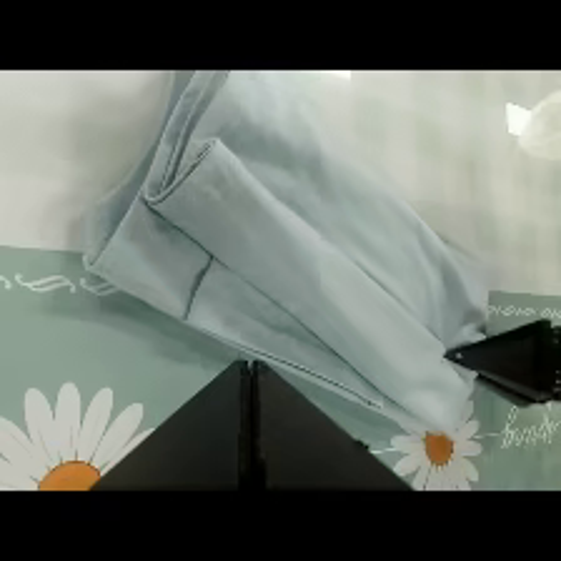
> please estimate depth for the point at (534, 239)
Depth: 0.636m.
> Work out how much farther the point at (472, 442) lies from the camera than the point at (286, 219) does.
Around 0.123m deeper.
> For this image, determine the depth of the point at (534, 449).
Close to 0.581m.
